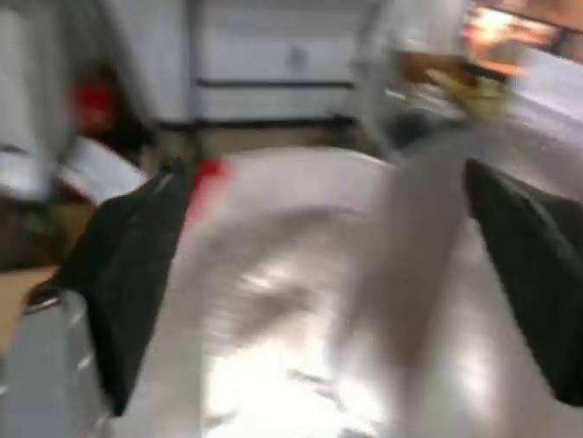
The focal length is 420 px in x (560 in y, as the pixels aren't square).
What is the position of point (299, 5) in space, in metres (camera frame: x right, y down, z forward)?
(0.051, -1.057, 2.706)

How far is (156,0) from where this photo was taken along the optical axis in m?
2.50

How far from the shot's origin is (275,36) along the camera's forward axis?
2.76 m

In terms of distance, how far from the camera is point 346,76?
294.4 centimetres

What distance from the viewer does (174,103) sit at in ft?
8.92

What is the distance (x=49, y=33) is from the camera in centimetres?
149.9

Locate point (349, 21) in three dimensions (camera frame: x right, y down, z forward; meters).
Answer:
(0.398, -1.022, 2.832)

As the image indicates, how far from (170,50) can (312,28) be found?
0.94m

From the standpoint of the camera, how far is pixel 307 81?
9.640 ft

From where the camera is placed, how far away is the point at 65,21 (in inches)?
63.47

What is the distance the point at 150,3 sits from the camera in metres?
2.48

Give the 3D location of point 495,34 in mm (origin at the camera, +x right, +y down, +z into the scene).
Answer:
(550, -372, 1096)

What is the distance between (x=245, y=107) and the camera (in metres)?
2.89
